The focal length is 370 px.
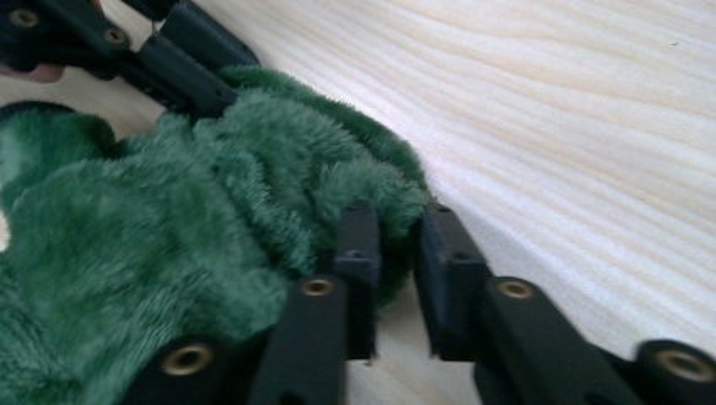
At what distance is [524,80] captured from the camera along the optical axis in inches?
6.01

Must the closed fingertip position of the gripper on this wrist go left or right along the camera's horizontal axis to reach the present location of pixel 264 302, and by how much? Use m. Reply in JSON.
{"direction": "left", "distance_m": 0.032}

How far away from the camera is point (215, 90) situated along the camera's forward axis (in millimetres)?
128

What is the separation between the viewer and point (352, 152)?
0.387 feet

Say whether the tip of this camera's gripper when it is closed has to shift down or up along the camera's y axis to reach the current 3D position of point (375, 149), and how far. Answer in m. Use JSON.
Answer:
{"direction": "up", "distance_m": 0.026}

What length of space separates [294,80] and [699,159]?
0.158 metres

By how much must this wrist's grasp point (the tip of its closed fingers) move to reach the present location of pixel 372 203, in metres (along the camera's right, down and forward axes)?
(-0.005, -0.006, -0.013)

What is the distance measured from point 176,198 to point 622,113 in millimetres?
161

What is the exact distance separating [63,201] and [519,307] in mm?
117

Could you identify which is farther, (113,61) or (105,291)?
(113,61)

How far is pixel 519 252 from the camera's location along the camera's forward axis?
12.8 cm

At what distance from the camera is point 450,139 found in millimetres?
149

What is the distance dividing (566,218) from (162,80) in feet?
0.510

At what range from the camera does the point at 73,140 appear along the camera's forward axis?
127mm

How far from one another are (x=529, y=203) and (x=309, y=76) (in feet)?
0.368

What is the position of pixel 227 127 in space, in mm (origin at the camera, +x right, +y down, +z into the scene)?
(-42, -24, 117)

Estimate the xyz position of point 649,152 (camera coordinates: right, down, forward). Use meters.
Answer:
(0.106, -0.018, 0.132)

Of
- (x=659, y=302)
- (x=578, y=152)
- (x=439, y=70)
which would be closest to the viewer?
(x=659, y=302)

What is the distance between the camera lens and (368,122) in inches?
5.68

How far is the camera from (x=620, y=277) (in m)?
0.119

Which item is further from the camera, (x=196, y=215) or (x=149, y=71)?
(x=149, y=71)

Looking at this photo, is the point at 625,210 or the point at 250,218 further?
the point at 625,210

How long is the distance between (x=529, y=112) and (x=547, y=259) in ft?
0.196

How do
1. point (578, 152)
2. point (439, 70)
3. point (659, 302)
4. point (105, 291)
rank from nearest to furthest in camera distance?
1. point (105, 291)
2. point (659, 302)
3. point (578, 152)
4. point (439, 70)

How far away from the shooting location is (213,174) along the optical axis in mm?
110

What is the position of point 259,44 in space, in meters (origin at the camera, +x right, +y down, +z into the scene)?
(-0.051, -0.081, 0.189)

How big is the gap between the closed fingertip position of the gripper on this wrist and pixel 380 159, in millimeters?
28
